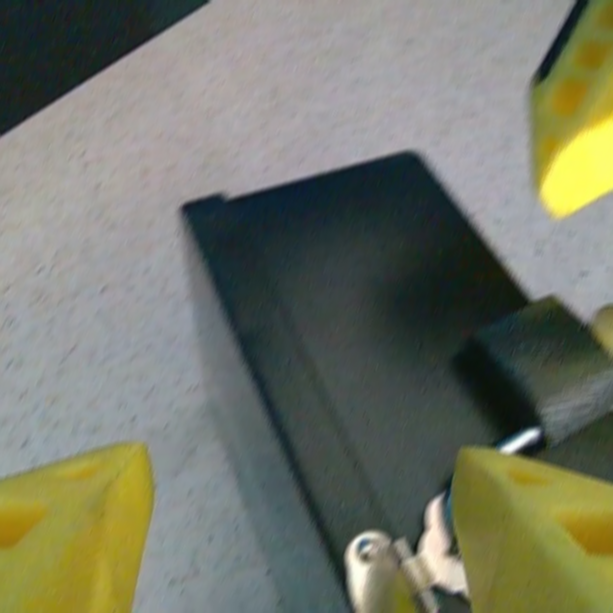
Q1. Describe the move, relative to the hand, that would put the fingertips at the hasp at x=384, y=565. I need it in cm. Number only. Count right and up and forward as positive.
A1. +1.8, -3.4, +0.7

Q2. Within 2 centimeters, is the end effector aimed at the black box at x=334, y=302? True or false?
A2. true

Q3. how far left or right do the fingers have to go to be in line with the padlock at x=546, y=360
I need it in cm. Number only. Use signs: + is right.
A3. +5.9

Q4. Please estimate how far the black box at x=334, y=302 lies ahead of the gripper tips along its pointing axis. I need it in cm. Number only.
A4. 6.6

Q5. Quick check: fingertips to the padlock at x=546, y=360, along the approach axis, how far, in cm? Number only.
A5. 4.2

